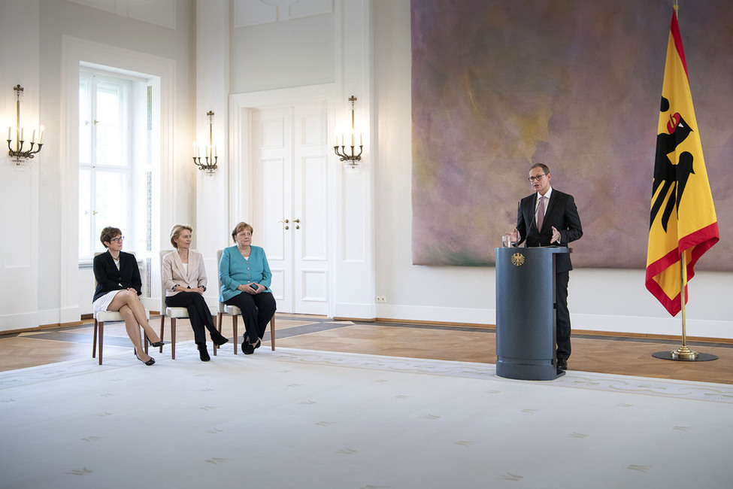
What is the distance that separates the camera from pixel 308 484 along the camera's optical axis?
2.65 metres

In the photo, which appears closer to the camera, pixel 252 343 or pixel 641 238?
pixel 252 343

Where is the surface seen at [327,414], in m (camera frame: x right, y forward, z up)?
(-0.20, 3.75, -0.89)

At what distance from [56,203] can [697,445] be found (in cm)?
695

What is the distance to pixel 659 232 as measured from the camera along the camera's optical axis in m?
5.67

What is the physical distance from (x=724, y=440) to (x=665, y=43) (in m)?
4.65

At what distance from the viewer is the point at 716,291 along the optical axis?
659cm

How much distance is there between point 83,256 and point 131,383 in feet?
15.6

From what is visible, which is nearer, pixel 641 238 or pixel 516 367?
pixel 516 367

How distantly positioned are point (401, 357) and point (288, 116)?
4.45m

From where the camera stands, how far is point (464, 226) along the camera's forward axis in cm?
777

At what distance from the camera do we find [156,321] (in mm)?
8422

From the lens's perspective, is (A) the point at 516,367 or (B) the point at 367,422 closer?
(B) the point at 367,422

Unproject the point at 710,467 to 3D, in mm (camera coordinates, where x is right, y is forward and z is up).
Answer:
(1353, 2836, -876)

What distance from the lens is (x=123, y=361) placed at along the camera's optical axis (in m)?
5.52

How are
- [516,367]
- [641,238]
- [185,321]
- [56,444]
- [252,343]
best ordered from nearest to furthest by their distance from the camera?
[56,444] < [516,367] < [252,343] < [641,238] < [185,321]

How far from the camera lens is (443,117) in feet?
25.9

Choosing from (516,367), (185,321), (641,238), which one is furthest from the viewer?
(185,321)

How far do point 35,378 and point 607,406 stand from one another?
3649 millimetres

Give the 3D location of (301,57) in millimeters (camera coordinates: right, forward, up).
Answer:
(-792, 8844, 2289)

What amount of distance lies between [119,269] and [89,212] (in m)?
3.70

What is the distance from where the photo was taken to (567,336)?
4953mm

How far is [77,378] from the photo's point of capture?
15.8 feet
